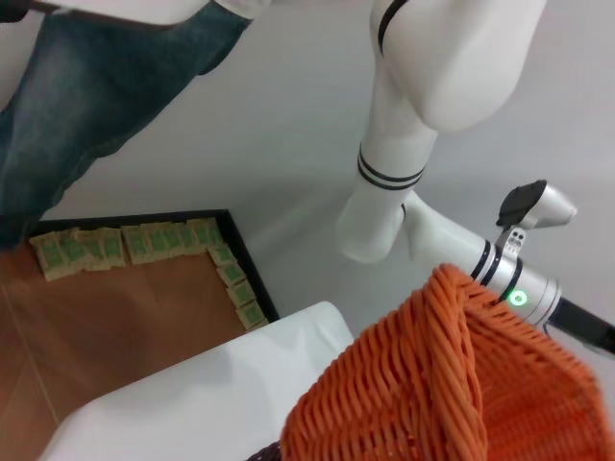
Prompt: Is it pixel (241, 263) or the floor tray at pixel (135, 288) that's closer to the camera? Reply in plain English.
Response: Of pixel (241, 263) and the floor tray at pixel (135, 288), the shallower in depth is the floor tray at pixel (135, 288).

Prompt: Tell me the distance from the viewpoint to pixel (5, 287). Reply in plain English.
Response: Relative to the camera, pixel (5, 287) sits at a depth of 3.9 feet.

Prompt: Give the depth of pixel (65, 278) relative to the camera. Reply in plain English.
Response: The camera's distance to pixel (65, 278) comes out to 4.2 feet.

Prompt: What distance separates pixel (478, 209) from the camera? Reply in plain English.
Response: Relative to the camera, pixel (478, 209) sits at a depth of 3.7 feet.

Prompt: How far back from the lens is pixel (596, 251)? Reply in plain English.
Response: The z-distance from the camera to pixel (596, 251) is 3.5 feet.

